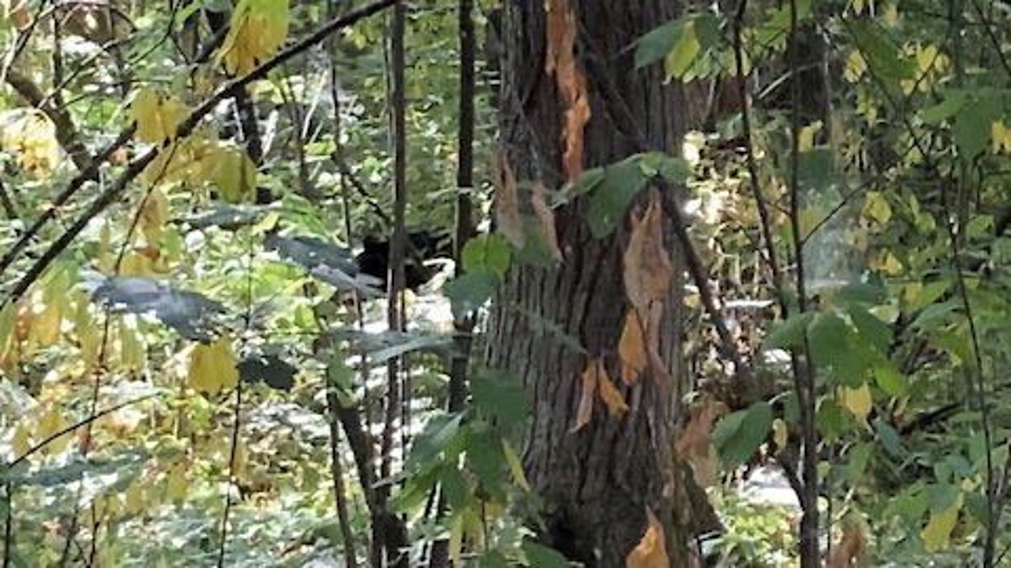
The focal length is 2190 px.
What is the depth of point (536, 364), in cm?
292.7
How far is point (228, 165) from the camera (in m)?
2.656
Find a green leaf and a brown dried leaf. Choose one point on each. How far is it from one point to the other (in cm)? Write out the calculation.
Green leaf: pixel (616, 196), depth: about 208.4 cm
Brown dried leaf: pixel (647, 259), depth: about 206.8 cm
Offset in the image plane: about 6.7 cm
Depth offset = 208.4 - 206.8 = 1.6 cm
Distance = sqrt(offset in the image plane^2 + depth offset^2) = sqrt(6.7^2 + 1.6^2) = 6.9 cm
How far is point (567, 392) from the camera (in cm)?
290.7
